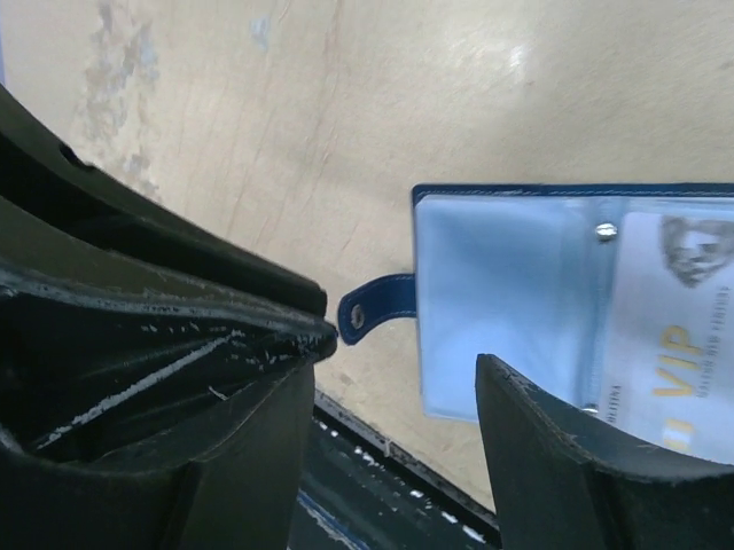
- Distance from camera to the spot at pixel x=329, y=277: does it exceed 50 cm? Reply YES or NO.
- NO
- Check the photo: how much farther is the spot at pixel x=421, y=364 than the spot at pixel x=141, y=226 (centimeters)? Tell me briefly.
- The spot at pixel x=421, y=364 is 9.7 cm farther back.
- which one closer to camera, the spot at pixel x=314, y=122 or the spot at pixel x=524, y=395? Tell me briefly.
- The spot at pixel x=524, y=395 is nearer.
- the depth at the spot at pixel x=163, y=290 (centimeters)? Tell me briefly.
- About 11.3 cm from the camera.
